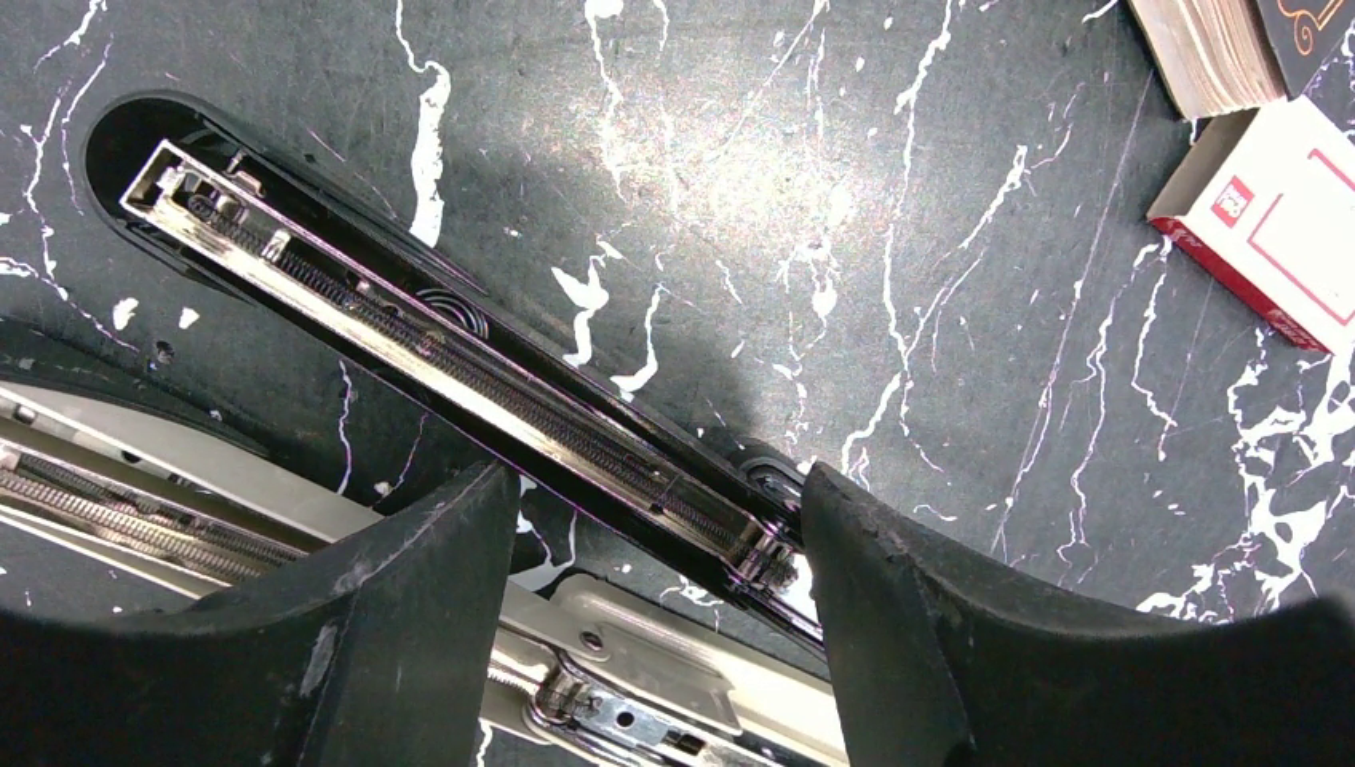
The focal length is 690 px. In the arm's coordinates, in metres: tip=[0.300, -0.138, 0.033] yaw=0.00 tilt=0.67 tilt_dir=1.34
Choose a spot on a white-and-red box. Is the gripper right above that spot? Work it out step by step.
White-and-red box: pixel (1253, 208)
Going straight down, the gripper lands at: (654, 472)
Error right in the picture ≈ 0.149 m
Error up in the picture ≈ 0.056 m
Picture right, in the arm's axes = (cos(yaw), sin(yaw)) = (cos(0.00), sin(0.00)) = (1.000, 0.000)
Picture up, in the arm's axes = (-sin(yaw), cos(yaw)) = (0.000, 1.000)
Move = error right × picture right + error up × picture up = 0.149 × (1.000, 0.000) + 0.056 × (0.000, 1.000) = (0.149, 0.056) m
New position = tip + move = (0.300, -0.138) + (0.149, 0.056) = (0.449, -0.082) m
Distance to move = √(0.149² + 0.056²) = 0.159 m
Lined up (within 0.02 m)? 0.159 ≥ 0.02, so no
